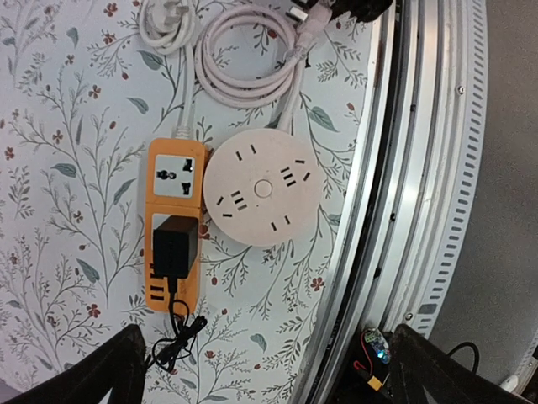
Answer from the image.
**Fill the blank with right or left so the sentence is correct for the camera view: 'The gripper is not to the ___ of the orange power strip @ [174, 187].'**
left

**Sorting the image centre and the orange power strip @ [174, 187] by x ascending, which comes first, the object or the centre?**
the object

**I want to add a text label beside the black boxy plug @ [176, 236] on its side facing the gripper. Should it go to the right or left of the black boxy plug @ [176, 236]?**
right

